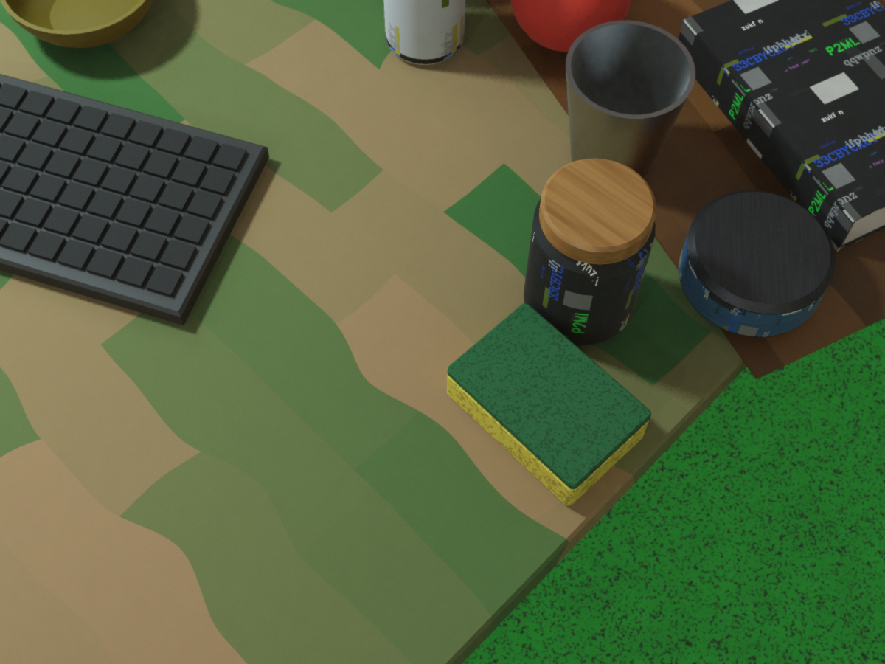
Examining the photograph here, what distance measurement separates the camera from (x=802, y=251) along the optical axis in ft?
2.207

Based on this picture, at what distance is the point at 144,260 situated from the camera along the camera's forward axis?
693 millimetres

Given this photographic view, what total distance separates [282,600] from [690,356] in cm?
26.8

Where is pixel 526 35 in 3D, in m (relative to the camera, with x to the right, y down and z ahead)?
(0.057, -0.201, 0.799)

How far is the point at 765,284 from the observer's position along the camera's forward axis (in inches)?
26.04

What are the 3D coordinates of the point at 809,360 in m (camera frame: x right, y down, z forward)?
(0.522, 0.040, 1.675)

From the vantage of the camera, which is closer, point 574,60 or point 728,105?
point 574,60

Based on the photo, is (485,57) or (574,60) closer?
(574,60)

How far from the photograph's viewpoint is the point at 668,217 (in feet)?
2.382

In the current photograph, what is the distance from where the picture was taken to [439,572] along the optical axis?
0.616 m

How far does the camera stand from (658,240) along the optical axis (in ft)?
2.359

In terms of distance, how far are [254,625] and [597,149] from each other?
335 mm

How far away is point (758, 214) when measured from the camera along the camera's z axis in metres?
0.685

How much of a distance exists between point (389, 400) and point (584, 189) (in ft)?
0.531

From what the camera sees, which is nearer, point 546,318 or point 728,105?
point 546,318

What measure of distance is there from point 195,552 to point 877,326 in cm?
132.9

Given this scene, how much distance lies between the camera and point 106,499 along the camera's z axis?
63.4 cm
